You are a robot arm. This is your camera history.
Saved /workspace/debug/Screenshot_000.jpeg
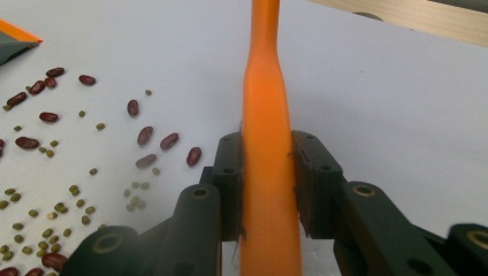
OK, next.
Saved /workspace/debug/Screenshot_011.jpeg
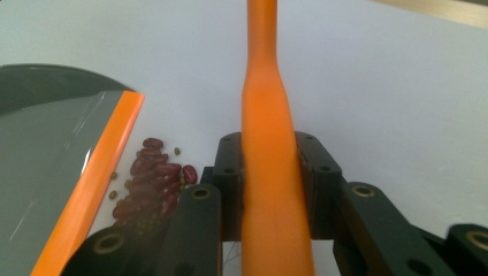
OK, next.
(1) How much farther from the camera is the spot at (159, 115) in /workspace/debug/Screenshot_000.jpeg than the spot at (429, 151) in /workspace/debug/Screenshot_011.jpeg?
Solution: 0.033 m.
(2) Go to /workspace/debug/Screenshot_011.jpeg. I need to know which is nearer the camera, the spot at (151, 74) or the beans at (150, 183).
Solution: The beans at (150, 183).
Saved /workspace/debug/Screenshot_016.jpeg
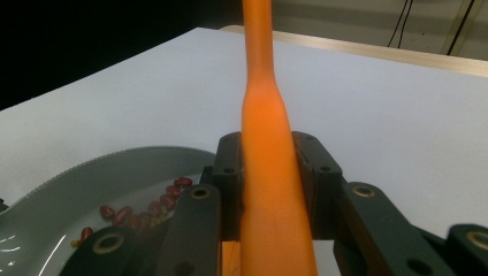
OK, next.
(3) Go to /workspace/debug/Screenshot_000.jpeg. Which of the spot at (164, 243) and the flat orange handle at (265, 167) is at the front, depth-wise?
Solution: The spot at (164, 243).
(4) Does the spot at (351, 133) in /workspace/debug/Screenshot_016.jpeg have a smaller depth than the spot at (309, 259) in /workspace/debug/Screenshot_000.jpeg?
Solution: Nope.
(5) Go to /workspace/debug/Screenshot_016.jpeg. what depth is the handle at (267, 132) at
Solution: Roughly 0.110 m.
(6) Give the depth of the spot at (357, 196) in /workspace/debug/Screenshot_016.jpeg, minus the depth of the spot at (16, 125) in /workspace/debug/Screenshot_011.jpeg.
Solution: -0.125 m.
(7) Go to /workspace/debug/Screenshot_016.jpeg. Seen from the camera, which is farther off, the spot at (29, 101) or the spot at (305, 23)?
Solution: The spot at (305, 23).
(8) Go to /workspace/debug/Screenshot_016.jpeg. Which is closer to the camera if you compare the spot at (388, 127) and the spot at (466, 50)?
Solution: The spot at (388, 127).
